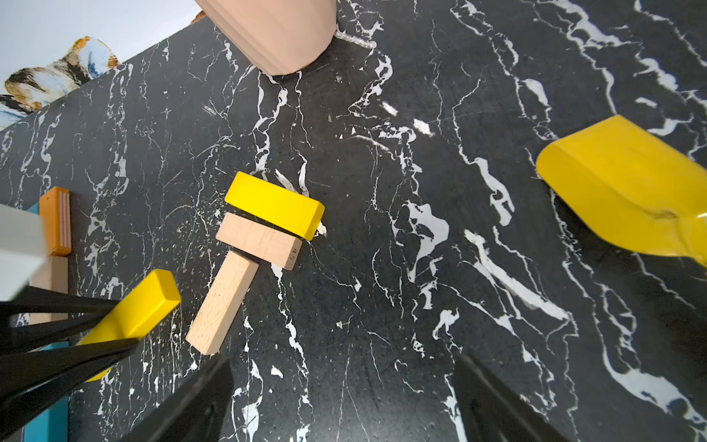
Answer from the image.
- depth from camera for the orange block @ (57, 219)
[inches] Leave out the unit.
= 11.5
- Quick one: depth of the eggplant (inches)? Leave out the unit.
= no eggplant visible
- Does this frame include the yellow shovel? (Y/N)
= Y
